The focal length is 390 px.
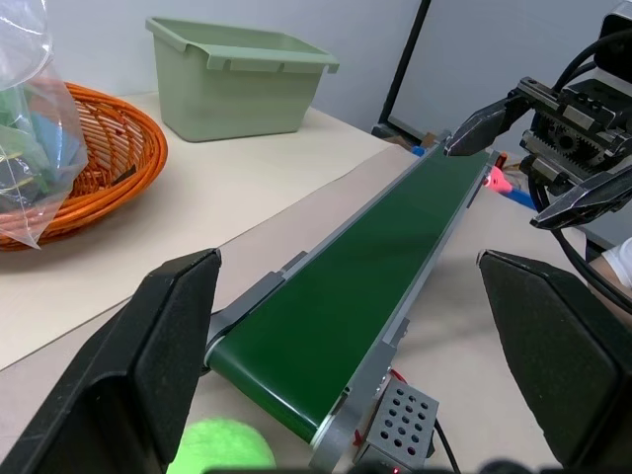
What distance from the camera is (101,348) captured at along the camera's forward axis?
0.06m

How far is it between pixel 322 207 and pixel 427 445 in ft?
1.06

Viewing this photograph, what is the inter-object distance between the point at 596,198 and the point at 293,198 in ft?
1.22

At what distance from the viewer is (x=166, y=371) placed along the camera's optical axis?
66mm

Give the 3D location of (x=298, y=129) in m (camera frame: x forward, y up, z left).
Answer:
(0.740, 0.208, 0.032)

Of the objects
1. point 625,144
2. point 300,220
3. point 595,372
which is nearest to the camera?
point 595,372

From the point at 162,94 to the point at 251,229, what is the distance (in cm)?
28.7

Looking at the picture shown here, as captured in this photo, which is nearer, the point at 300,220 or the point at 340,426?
the point at 340,426

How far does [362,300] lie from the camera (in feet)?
0.92

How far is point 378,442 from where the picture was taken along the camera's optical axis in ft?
0.80

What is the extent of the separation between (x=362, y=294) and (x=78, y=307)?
0.22 m

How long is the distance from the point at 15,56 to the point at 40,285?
0.576 feet

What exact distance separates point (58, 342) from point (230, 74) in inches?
14.60

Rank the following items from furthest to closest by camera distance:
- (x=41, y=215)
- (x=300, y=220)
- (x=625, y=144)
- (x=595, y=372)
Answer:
1. (x=300, y=220)
2. (x=41, y=215)
3. (x=625, y=144)
4. (x=595, y=372)

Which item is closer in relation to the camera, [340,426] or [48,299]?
[340,426]

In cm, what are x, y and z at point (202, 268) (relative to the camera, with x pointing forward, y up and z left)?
(8.8, -0.7, 2.6)

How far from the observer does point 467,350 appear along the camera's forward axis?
36.1 centimetres

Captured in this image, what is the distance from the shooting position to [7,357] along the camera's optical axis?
255 millimetres

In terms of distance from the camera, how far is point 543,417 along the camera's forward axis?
2.95 inches

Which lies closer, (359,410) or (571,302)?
(571,302)

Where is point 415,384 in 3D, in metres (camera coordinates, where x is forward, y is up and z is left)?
(0.315, -0.119, -0.081)

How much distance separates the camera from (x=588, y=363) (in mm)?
63

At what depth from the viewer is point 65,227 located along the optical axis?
303 mm
